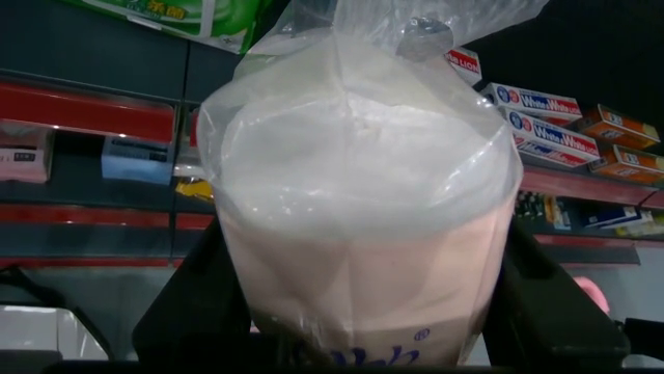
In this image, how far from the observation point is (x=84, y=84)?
299mm

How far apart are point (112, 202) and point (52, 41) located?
413 millimetres

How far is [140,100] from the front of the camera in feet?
1.05

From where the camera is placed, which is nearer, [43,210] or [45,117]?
[45,117]

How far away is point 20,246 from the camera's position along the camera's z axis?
845 mm

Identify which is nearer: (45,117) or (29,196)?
(45,117)

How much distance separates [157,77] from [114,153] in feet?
1.25

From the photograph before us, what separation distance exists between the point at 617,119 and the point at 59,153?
1015 mm

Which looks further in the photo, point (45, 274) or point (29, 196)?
point (45, 274)

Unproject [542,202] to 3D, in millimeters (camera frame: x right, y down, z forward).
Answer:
(697, 41, 1106)

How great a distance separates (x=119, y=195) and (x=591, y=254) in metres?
1.87

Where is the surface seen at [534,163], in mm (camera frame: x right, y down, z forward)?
(323, -41, 531)

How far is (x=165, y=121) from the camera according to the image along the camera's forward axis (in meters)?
0.33

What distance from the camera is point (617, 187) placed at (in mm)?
641

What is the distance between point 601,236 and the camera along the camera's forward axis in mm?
1169

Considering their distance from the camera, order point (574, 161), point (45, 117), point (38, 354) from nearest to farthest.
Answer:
point (45, 117) → point (574, 161) → point (38, 354)

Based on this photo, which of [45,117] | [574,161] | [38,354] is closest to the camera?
[45,117]

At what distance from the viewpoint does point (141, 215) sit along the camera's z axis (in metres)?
0.68

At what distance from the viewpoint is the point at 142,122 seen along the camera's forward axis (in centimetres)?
33.0

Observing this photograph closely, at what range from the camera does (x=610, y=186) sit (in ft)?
2.07

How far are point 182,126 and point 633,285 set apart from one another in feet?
7.83

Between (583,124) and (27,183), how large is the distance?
98.1cm

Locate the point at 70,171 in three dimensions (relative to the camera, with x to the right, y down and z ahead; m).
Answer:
(-0.478, -0.033, 0.624)
